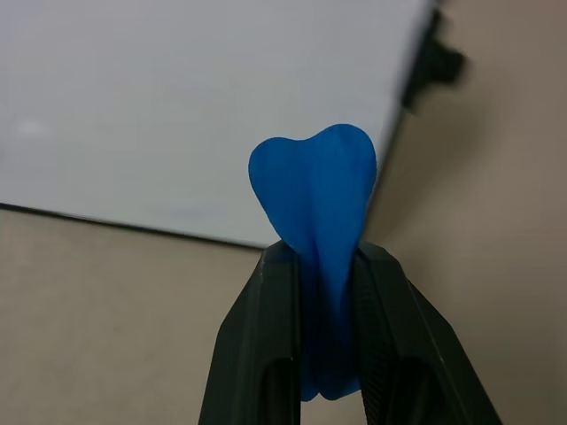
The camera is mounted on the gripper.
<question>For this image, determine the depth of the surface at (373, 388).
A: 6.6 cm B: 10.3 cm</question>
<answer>A</answer>
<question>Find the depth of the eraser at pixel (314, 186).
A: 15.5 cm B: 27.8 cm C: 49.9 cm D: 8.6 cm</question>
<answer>D</answer>
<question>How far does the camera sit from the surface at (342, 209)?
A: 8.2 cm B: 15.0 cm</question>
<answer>A</answer>
